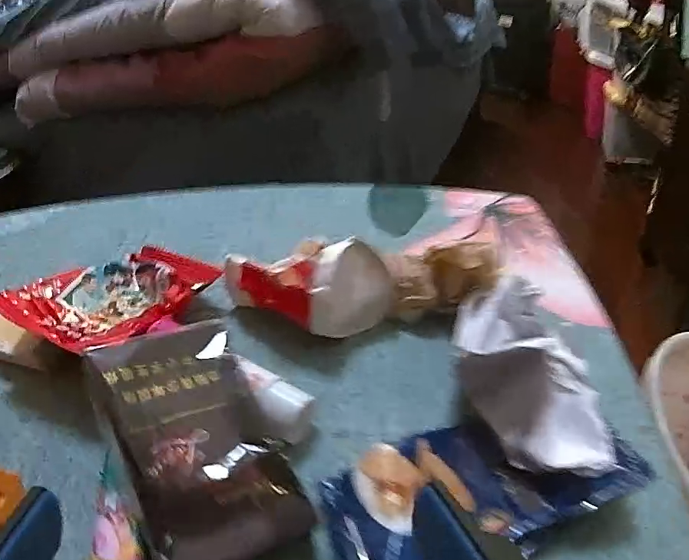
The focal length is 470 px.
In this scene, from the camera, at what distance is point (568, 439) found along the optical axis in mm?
165

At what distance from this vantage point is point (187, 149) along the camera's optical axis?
0.59 meters

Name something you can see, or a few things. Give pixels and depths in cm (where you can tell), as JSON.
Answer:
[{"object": "dark brown foil bag", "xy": [200, 447], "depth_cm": 14.3}, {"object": "bed", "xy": [239, 101], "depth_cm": 53.8}, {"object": "blue snack bag", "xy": [469, 501]}, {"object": "crumpled white wrapper", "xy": [531, 386], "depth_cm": 17.7}]

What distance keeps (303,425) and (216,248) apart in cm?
15.4

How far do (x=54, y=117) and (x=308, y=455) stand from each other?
0.71 m

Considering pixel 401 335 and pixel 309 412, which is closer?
pixel 309 412

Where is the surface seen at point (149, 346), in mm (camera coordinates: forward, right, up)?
(158, -70, -23)

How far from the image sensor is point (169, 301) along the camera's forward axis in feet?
0.77

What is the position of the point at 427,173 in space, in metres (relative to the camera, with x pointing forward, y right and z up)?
(1.056, 0.195, 0.245)

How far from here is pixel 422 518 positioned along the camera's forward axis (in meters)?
0.10

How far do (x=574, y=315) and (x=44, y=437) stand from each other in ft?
0.96

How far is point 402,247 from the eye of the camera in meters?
0.30

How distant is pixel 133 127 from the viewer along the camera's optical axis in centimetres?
59.6

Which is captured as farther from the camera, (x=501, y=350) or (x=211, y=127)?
(x=211, y=127)

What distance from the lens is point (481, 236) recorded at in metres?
0.32

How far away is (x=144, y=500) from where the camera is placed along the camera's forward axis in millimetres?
125

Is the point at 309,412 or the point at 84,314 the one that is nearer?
the point at 309,412

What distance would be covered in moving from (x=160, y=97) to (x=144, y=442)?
534 mm
